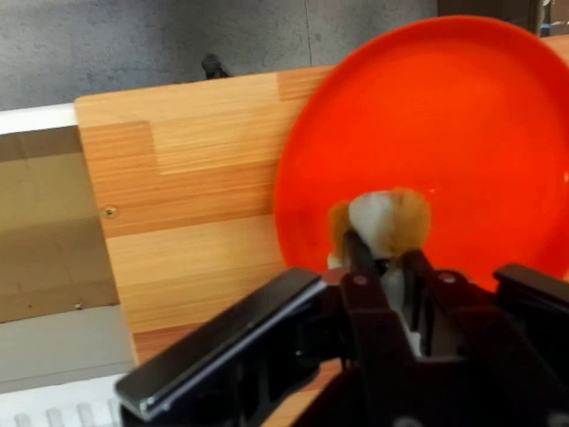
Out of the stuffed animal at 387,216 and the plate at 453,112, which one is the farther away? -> The plate.
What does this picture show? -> A black robotic gripper is at a small brown and white plush toy over a round orange-red plate on a wooden surface.
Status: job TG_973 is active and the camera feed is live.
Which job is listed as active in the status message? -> The active job is TG_973.
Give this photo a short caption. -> Gripper with plush toy over a plate
